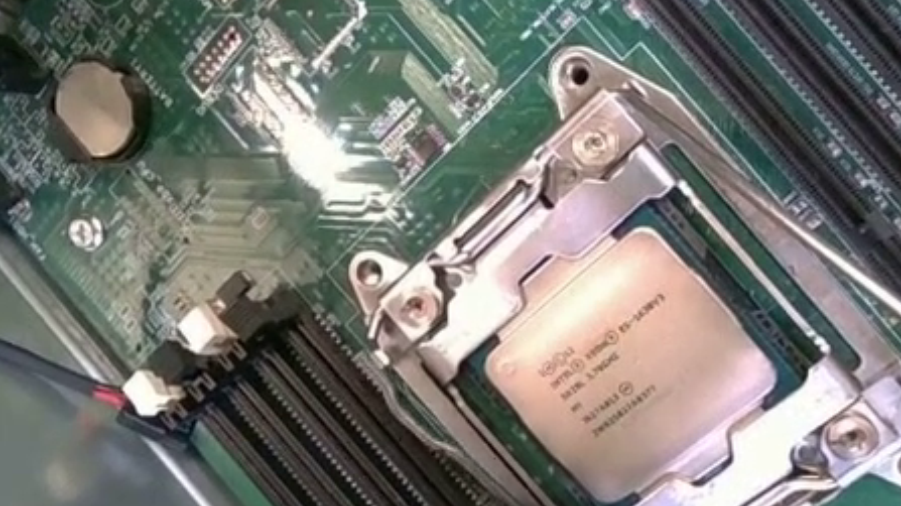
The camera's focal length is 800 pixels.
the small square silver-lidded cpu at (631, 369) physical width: 4.3 cm
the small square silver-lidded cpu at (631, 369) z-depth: 14.6 cm
